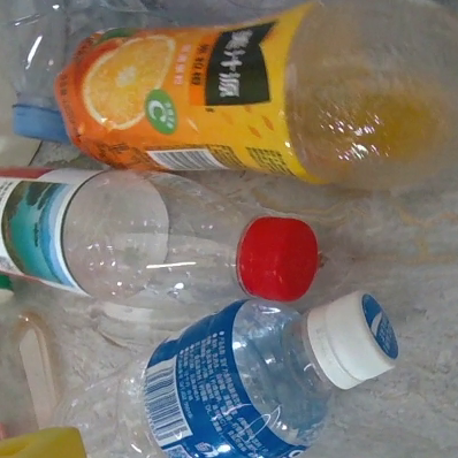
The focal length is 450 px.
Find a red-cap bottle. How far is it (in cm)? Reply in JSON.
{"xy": [277, 246], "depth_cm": 16.1}
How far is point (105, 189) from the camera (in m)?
0.192
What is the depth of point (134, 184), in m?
0.195
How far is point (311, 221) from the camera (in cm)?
20.4
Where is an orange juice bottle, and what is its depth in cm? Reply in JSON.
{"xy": [355, 92], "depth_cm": 13.9}
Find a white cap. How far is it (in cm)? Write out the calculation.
Location: (352, 338)
Endpoints: (336, 300), (368, 379)
Size in pixels = sqrt((368 - 336)^2 + (379 - 300)^2) = 85 px
Physical size: about 2.9 cm
Distance from the camera = focal length * physical size / size in pixels = 450 * 2.9 / 85 = 15.4 cm
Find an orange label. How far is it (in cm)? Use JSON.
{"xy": [170, 98], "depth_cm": 16.9}
